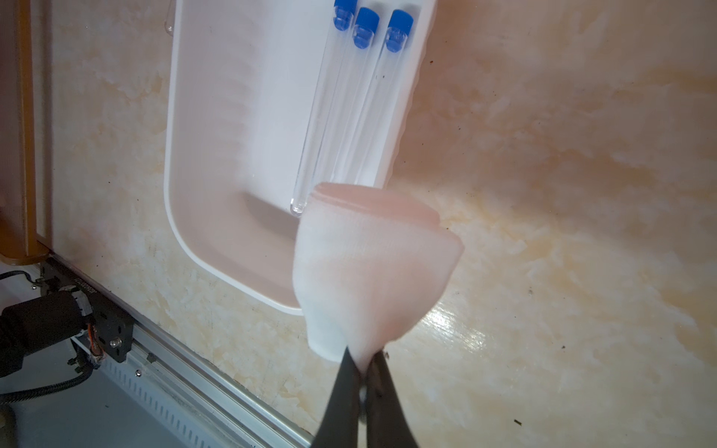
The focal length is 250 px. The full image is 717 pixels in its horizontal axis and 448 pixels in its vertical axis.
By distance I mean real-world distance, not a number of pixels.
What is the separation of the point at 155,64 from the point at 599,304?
0.436 m

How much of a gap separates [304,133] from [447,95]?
0.378 ft

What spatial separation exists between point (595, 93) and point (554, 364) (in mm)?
169

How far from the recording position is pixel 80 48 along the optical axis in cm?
30.1

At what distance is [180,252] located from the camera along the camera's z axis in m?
0.292

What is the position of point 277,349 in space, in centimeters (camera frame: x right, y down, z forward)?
(-8.6, 13.0, 26.3)

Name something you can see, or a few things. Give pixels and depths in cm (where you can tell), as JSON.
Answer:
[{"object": "folded white cloth", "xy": [368, 263]}, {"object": "white tray", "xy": [233, 117], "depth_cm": 21.9}]

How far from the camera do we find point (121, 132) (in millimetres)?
298

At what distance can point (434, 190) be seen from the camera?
0.616 ft

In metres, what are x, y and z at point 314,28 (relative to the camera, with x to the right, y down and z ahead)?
(-0.036, -0.138, 0.198)

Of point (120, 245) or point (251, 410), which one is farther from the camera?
point (120, 245)

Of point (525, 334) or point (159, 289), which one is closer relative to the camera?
point (525, 334)

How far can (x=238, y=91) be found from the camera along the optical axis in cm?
21.4

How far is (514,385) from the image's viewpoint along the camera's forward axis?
18.9 centimetres

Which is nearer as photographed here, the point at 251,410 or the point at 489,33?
the point at 489,33

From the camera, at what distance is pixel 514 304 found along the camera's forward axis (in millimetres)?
181

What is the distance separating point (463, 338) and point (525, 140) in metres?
0.142

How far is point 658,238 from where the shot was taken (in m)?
0.150
